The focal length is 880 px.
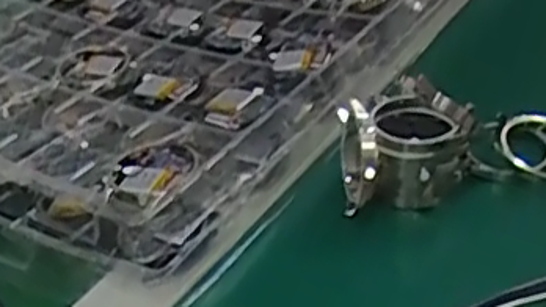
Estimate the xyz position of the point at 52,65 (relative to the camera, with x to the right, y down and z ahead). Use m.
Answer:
(-0.139, -0.056, 0.558)

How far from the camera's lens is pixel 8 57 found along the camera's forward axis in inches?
23.42

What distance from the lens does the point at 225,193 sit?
44.9cm

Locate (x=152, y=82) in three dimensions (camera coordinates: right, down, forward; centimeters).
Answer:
(-7.1, -4.3, 52.4)

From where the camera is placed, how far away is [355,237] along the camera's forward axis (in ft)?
1.471

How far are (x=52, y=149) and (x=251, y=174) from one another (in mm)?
115

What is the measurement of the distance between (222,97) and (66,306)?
14.8cm

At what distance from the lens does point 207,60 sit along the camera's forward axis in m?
0.541

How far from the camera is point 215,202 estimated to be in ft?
1.459

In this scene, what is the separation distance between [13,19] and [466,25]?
1.245 ft

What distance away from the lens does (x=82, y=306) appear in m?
0.405

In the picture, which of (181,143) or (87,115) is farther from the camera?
(87,115)

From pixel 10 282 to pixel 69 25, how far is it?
0.233 m

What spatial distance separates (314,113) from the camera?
0.500 metres

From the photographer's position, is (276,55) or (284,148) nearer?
(284,148)

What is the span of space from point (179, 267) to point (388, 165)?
111 mm

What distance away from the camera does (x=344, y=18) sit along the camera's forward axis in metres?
0.545

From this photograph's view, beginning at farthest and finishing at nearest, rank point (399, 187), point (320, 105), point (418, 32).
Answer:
point (418, 32) > point (320, 105) > point (399, 187)

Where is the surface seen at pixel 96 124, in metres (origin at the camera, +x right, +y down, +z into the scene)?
(-0.102, -0.017, 0.513)

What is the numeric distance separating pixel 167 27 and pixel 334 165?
7.25 inches

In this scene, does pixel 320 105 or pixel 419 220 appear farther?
pixel 320 105

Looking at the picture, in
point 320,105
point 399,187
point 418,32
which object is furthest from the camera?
point 418,32

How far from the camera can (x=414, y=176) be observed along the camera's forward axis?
0.426 meters
